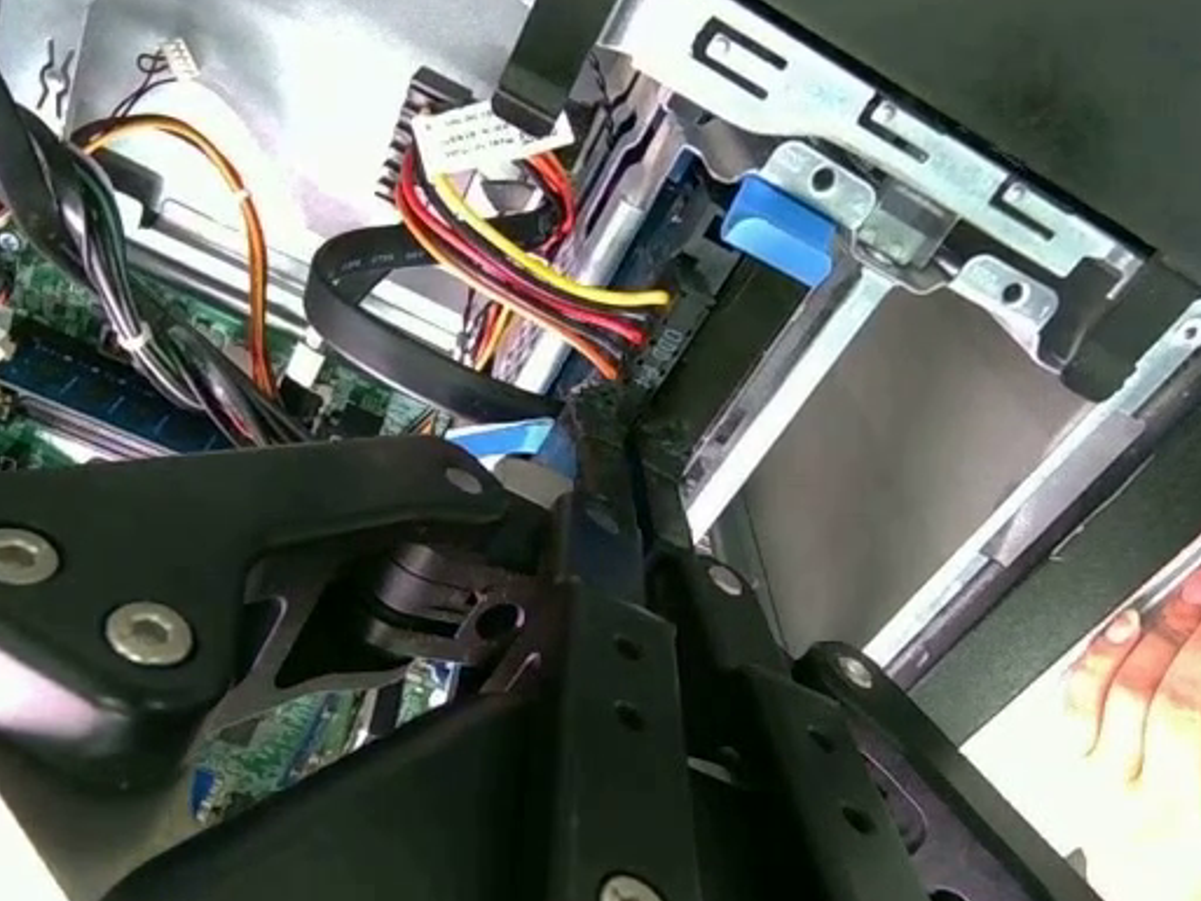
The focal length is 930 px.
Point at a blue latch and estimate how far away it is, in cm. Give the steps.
Location: (801, 216)
Endpoints: (729, 204), (835, 259)
Size in pixels = √((835 − 729)² + (259 − 204)²) = 119 px
Actual size ≈ 1.8 cm
Depth = focal length × actual size ÷ size in pixels = 930 × 1.8 ÷ 119 = 14.1 cm
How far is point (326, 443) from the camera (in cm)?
10.5
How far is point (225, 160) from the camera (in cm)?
26.8
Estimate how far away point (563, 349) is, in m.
0.165
